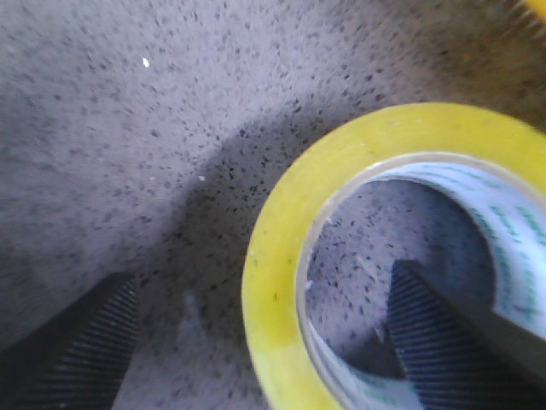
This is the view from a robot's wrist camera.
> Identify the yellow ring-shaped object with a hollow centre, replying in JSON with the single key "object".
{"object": "roll of tape"}
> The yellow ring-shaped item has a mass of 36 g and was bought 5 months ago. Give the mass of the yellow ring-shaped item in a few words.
36 g
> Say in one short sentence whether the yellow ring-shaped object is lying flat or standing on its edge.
It is lying flat on the surface.
> Depth estimate for the tape near (281,282), please. (Unit: inches)
4.6 inches
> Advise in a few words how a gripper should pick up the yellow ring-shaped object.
Pinch its rim, one finger inside the hole.
